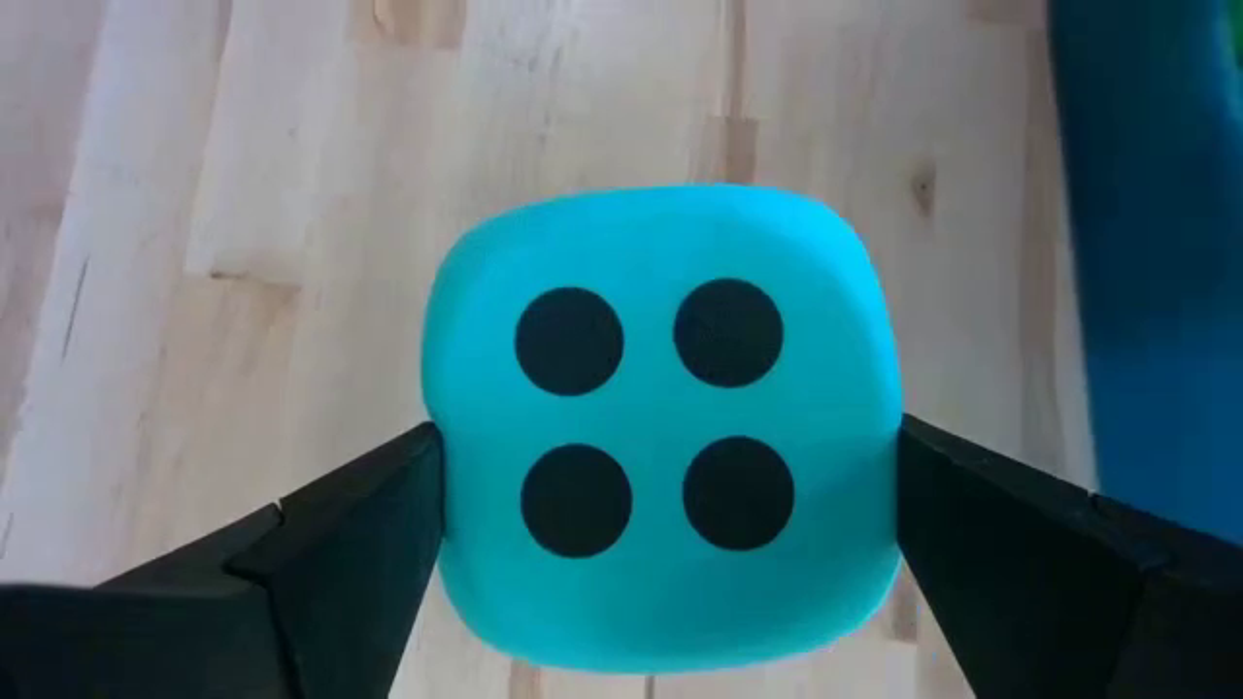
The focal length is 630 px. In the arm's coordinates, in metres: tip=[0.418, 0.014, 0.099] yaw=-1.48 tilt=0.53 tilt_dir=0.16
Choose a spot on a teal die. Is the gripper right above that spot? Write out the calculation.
Teal die: at (661, 466)
Spot straight below the gripper: (680, 452)
Error right in the picture ≈ -0.003 m
Error up in the picture ≈ -0.003 m
Picture right, in the arm's axes = (cos(yaw), sin(yaw)) = (cos(-1.48), sin(-1.48)) = (0.091, -0.996)
Picture up, in the arm's axes = (-sin(yaw), cos(yaw)) = (0.996, 0.091)
Move = error right × picture right + error up × picture up = -0.003 × (0.091, -0.996) + (-0.003) × (0.996, 0.091) = (-0.003, 0.003) m
Target = tip + move = (0.418, 0.014) + (-0.003, 0.003) = (0.415, 0.017) m
Distance to move = √((-0.003)² + 0.003²) = 0.004 m
Lined up (within 0.02 m)? 0.004 < 0.02, so yes
